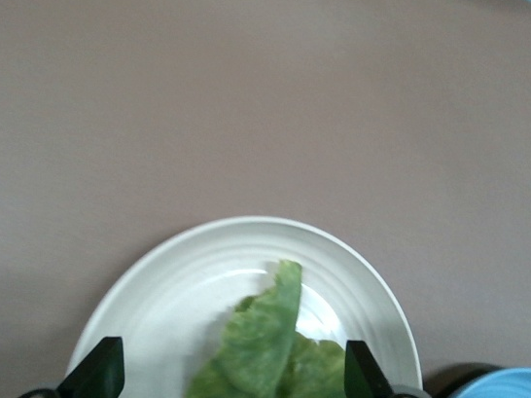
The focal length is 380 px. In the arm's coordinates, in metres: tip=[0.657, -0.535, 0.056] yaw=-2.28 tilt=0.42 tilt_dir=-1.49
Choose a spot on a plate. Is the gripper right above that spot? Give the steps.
Plate: pixel (168, 289)
Spot straight below the gripper: (219, 347)
Offset right in the picture ≈ -0.027 m
Offset up in the picture ≈ 0.031 m
Picture right, in the arm's axes = (cos(yaw), sin(yaw)) = (cos(-2.28), sin(-2.28)) = (-0.651, -0.759)
Picture up, in the arm's axes = (-sin(yaw), cos(yaw)) = (0.759, -0.651)
Move = offset right * picture right + offset up * picture up = -0.027 * (-0.651, -0.759) + 0.031 * (0.759, -0.651) = (0.041, 0.000) m
Goal = tip + move = (0.657, -0.535) + (0.041, 0.000) = (0.698, -0.535) m
Length of the move = sqrt(0.041^2 + 0.000^2) = 0.041 m
Lined up (within 0.02 m)? 0.041 >= 0.02, so no
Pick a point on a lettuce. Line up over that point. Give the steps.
Lettuce: pixel (270, 373)
Spot straight below the gripper: (219, 347)
Offset right in the picture ≈ 0.026 m
Offset up in the picture ≈ -0.013 m
Picture right, in the arm's axes = (cos(yaw), sin(yaw)) = (cos(-2.28), sin(-2.28)) = (-0.651, -0.759)
Picture up, in the arm's axes = (-sin(yaw), cos(yaw)) = (0.759, -0.651)
Move = offset right * picture right + offset up * picture up = 0.026 * (-0.651, -0.759) + (-0.013) * (0.759, -0.651) = (-0.027, -0.011) m
Goal = tip + move = (0.657, -0.535) + (-0.027, -0.011) = (0.630, -0.546) m
Length of the move = sqrt((-0.027)^2 + (-0.011)^2) = 0.029 m
Lined up to begin with (within 0.02 m)? 0.029 >= 0.02, so no
